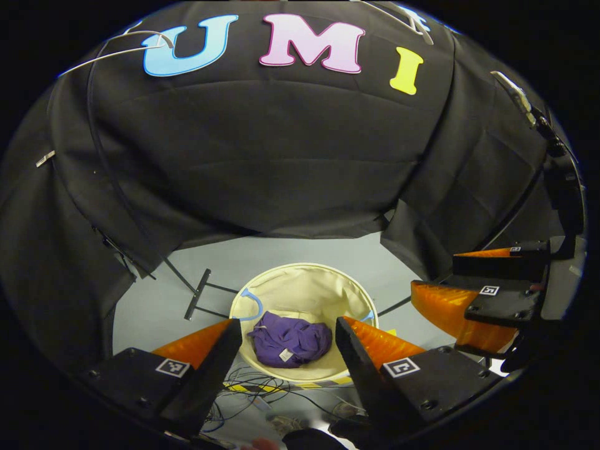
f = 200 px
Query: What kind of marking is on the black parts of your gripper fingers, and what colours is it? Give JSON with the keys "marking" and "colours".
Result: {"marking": "square fiducial tag", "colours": ["black", "white"]}
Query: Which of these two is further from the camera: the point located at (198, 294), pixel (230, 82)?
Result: The point located at (198, 294)
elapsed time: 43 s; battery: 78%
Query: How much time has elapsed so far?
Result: 43 seconds
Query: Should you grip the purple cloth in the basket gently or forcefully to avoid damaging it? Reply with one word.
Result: Gently
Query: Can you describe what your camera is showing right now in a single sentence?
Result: My black and orange gripper fingers are in front of a cream basket holding a bundle of purple fabric, with black drapes behind it that carry the colourful letters U, M and I.
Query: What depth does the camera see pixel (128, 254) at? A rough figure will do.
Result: 78cm
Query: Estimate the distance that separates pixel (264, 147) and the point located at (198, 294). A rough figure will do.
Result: 82cm
